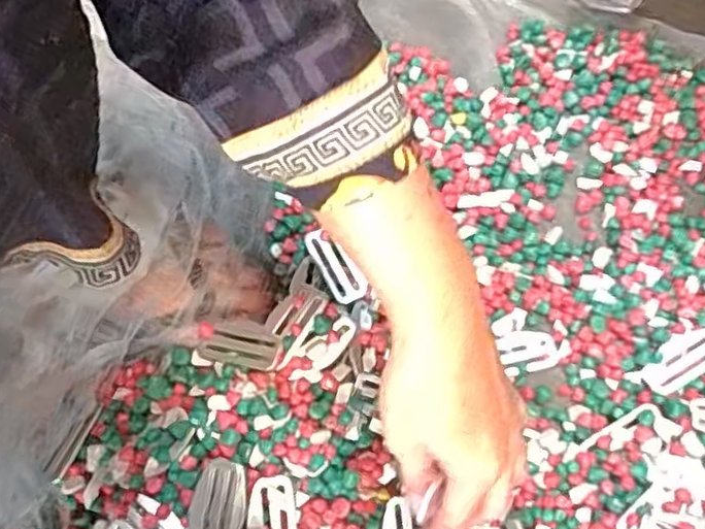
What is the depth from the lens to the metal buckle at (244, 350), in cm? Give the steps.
Edges: (202, 340), (280, 356)
True size across the view: about 5.1 cm
Apparent size = sqrt((280 - 202)^2 + (356 - 340)^2) = 80 px
Focal length: about 700 px
Depth = focal length * true size / apparent size = 700 * 5.1 / 80 = 44.6 cm
